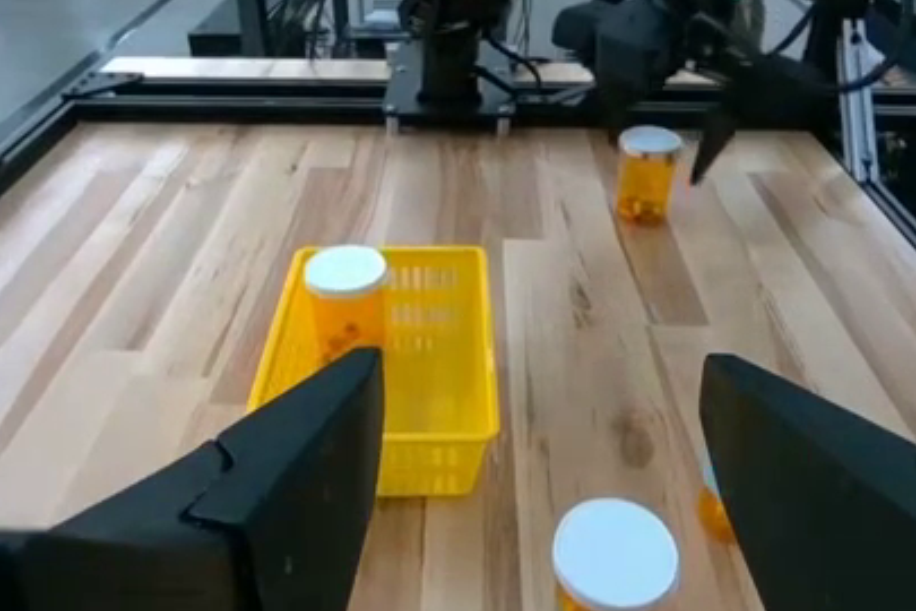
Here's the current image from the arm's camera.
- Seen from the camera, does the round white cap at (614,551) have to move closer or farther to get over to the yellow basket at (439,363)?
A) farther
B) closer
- A
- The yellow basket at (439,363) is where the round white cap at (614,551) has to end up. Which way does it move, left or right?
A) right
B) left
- B
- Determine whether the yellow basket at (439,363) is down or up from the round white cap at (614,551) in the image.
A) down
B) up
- B
